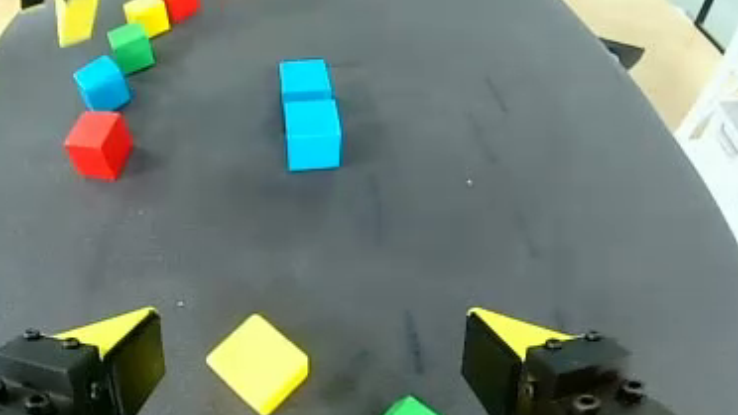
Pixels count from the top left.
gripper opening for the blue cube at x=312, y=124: 0.029 m.
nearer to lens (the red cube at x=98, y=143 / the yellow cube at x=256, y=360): The yellow cube.
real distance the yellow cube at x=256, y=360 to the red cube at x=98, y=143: 0.156 m.
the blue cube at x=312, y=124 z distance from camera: 0.235 m.
